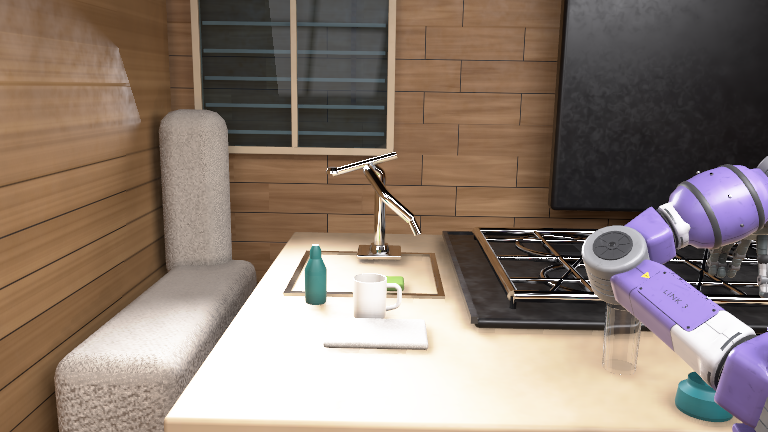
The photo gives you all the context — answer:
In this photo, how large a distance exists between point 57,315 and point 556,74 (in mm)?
1897

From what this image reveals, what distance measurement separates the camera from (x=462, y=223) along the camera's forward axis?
2.73 metres

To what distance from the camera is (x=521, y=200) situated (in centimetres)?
270.5

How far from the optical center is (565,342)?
1375 mm

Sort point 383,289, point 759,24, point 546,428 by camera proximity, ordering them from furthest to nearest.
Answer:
point 759,24 → point 383,289 → point 546,428

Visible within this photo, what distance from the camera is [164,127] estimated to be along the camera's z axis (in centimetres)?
240.3

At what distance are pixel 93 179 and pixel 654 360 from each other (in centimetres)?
165.5

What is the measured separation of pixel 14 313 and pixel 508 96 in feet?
6.29

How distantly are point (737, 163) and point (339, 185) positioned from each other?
156.9 cm

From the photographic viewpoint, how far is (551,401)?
1.11 metres

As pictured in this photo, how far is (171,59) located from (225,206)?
26.17 inches

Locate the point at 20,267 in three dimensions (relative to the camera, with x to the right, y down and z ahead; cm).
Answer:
(-91.1, 12.9, 159.5)

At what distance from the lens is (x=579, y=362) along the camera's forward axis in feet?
4.18

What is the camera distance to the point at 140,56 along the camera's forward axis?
2321 mm

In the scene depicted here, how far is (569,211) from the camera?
271.1 cm

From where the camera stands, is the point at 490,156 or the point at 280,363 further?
the point at 490,156

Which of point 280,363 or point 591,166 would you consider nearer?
point 280,363

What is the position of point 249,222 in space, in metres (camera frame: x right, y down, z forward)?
(-0.580, 0.028, 2.743)

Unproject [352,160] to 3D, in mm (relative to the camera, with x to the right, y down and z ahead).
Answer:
(-133, -234, 2683)

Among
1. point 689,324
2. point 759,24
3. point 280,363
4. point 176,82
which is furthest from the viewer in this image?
point 176,82

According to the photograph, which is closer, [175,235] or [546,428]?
[546,428]

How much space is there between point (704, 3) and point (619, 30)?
31.7 cm

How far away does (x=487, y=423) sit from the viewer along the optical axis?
3.402 feet
